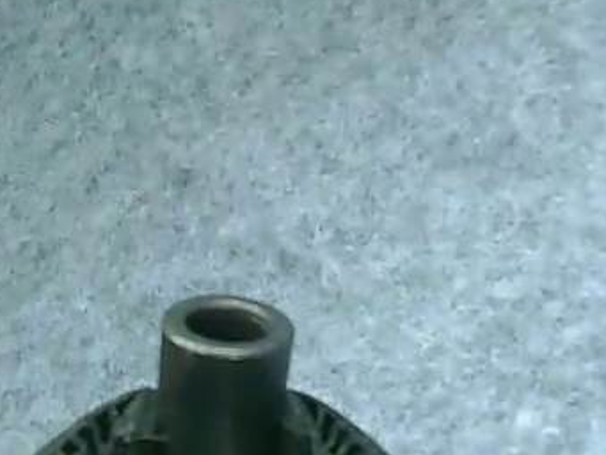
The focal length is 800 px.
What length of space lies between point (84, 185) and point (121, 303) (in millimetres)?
40

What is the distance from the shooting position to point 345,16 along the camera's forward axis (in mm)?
220

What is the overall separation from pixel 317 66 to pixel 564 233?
0.260 ft

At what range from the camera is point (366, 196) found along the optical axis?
198mm

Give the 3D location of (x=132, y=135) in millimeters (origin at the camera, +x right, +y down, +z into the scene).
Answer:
(-49, -26, 230)

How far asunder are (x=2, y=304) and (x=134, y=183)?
0.05 meters

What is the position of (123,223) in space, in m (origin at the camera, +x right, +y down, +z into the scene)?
(-0.050, -0.001, 0.219)

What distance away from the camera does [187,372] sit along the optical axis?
10.6 centimetres

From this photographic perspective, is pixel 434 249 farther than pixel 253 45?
No

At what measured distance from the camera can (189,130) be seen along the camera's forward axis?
0.22m

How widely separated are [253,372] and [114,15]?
0.575 feet

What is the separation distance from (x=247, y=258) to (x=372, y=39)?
67mm

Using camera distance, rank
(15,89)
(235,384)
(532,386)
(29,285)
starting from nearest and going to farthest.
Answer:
(235,384) → (532,386) → (29,285) → (15,89)

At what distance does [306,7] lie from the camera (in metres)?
0.23

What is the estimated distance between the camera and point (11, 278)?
8.88 inches

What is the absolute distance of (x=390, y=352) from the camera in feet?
0.59

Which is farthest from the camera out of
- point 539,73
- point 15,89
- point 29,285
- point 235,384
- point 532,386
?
point 15,89

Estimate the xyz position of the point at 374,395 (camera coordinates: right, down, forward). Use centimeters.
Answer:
(1.6, 3.8, 17.9)

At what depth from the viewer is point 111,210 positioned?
222mm

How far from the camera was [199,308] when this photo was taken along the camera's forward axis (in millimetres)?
116

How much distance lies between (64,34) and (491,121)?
0.14 m

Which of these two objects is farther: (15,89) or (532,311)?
(15,89)

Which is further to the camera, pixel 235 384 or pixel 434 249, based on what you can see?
pixel 434 249
